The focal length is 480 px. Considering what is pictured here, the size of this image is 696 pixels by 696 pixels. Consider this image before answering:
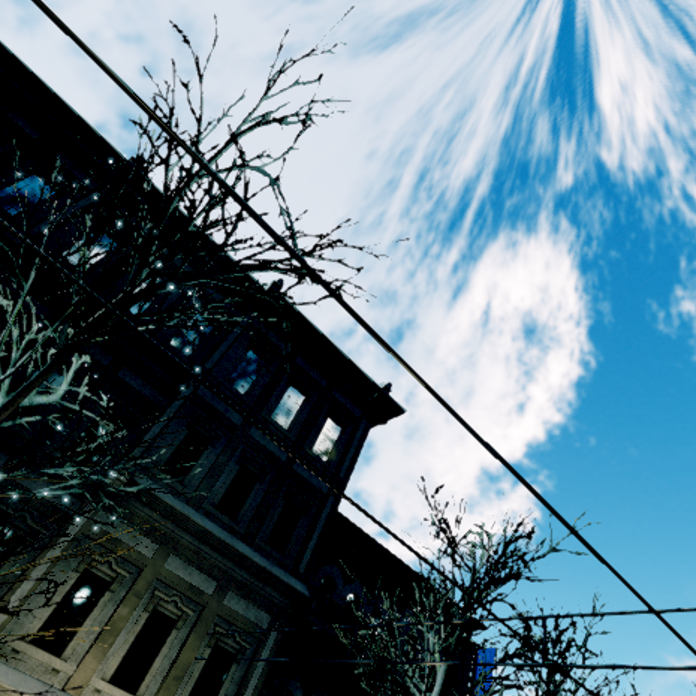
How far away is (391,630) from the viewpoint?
13739 millimetres

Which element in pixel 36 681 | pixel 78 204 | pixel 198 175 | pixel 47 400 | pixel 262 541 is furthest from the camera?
pixel 78 204

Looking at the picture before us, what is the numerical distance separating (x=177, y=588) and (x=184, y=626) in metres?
0.81

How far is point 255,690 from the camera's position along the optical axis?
1049cm

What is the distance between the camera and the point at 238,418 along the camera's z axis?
517 inches

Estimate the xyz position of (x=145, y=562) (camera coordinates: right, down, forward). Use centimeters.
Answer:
(-417, 451, 1027)

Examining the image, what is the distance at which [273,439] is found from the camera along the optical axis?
3.29 meters

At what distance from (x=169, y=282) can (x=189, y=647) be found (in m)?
7.80

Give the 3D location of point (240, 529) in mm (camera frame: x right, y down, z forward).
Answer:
(-2598, 4496, 11923)

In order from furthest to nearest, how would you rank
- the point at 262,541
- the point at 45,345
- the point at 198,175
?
the point at 262,541 → the point at 45,345 → the point at 198,175

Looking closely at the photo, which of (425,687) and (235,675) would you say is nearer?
(425,687)

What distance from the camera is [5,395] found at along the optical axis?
8036mm

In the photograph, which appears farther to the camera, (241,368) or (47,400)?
(241,368)

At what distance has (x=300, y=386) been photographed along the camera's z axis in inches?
590

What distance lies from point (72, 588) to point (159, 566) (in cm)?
155

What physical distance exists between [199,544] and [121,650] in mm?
2327

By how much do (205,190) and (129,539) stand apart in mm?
7628

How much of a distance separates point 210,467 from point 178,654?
397 centimetres

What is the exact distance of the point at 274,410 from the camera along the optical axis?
14073 mm

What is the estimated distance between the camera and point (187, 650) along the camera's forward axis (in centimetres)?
1004

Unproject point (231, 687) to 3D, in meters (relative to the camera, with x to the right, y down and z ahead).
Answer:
(-2.49, 7.41, 10.41)

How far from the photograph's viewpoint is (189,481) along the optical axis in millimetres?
11703

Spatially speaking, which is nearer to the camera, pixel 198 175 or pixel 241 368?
pixel 198 175
